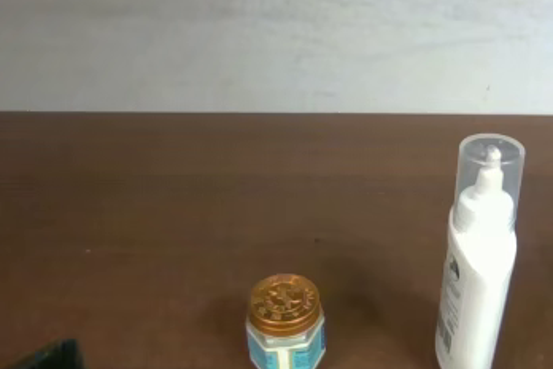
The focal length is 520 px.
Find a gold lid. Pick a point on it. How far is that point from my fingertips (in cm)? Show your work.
Where the fingertips would meet: at (336, 363), depth ≈ 9.5 cm
Gold lid: at (285, 309), depth ≈ 27.3 cm
Forward = object depth − fingertip depth = 27.3 − 9.5 = 17.8 cm
Right of the fingertips ≈ -2.9 cm
Down from the fingertips ≈ 3.4 cm
Distance = √(forward² + right² + down²) = √(17.8² + (-2.9)² + 3.4²) = 18.4 cm
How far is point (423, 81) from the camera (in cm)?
61.2
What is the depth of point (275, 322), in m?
0.267
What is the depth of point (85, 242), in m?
0.411
